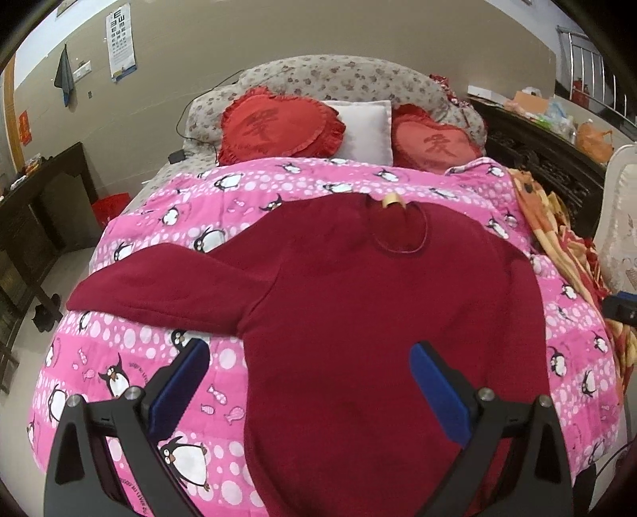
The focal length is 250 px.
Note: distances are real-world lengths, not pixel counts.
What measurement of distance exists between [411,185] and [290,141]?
41.1 centimetres

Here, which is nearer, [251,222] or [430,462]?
[430,462]

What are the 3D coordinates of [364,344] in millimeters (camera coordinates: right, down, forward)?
(55, 72, 229)

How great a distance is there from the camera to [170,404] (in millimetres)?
68

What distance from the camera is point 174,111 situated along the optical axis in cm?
94.0

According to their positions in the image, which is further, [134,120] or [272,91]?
[134,120]

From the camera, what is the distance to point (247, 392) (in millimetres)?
207

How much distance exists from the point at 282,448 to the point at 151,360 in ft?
0.56

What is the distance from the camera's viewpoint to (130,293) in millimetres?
253

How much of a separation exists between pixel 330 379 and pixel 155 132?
4.781 ft

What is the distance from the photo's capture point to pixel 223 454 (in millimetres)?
162

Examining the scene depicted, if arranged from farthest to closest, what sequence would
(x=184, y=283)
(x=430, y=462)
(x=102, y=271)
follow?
(x=102, y=271) > (x=184, y=283) > (x=430, y=462)

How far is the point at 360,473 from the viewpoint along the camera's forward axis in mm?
143

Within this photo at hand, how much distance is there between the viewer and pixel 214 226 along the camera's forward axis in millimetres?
326

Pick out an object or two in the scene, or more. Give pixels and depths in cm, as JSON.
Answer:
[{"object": "white pillow", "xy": [366, 127], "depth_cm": 69.8}, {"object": "pink penguin quilt", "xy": [223, 358], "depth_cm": 23.2}, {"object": "dark red sweater", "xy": [358, 302], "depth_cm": 25.0}]

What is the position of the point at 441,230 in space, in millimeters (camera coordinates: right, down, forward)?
(180, -56, 291)

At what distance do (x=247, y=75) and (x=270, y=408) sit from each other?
41.58 inches

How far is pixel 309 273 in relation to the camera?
0.923 ft
